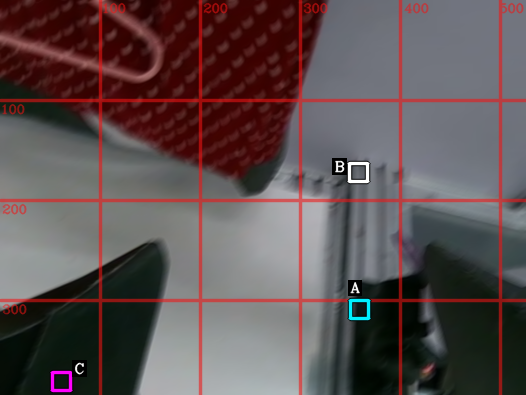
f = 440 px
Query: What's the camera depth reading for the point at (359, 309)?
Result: ~533 millimeters
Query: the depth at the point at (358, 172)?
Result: ~683 millimeters
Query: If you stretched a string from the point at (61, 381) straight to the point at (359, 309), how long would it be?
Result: ~482 millimeters
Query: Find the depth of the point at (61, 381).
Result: ~89 millimeters
